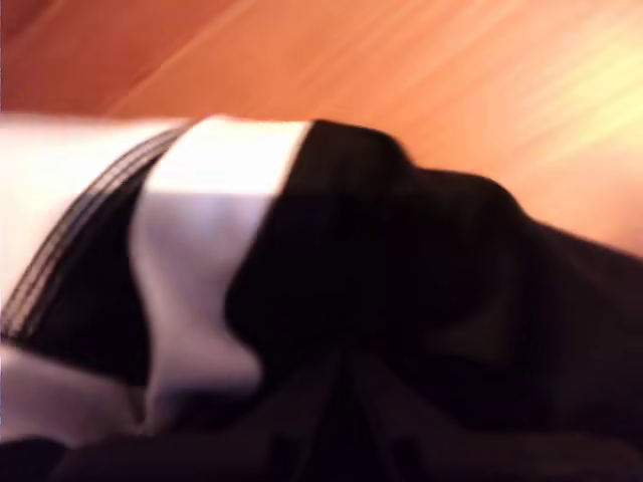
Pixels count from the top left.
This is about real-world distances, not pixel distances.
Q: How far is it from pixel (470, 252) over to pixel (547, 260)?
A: 2.0 cm.
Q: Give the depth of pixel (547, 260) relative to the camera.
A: 12.4 cm.
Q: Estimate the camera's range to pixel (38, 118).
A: 18.6 cm.
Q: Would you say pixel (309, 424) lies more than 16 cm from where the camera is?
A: No.
